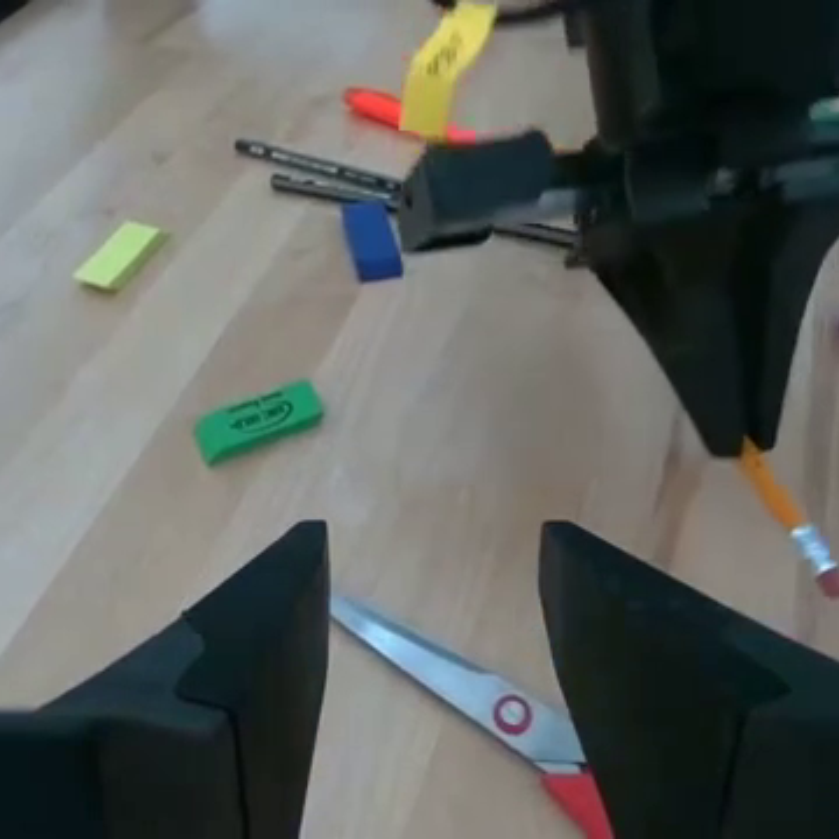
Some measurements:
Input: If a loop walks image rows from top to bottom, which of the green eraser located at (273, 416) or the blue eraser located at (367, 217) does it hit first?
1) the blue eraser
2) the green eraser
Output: 1
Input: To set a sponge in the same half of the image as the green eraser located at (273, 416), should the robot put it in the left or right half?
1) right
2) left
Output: 2
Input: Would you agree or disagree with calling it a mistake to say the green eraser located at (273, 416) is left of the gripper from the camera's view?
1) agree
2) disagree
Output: 2
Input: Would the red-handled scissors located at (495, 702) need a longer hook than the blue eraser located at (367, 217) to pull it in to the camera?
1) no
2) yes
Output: 1
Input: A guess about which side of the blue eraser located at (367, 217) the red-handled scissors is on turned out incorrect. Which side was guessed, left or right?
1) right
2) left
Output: 2
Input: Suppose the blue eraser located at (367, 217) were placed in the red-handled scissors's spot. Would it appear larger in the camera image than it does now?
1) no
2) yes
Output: 2
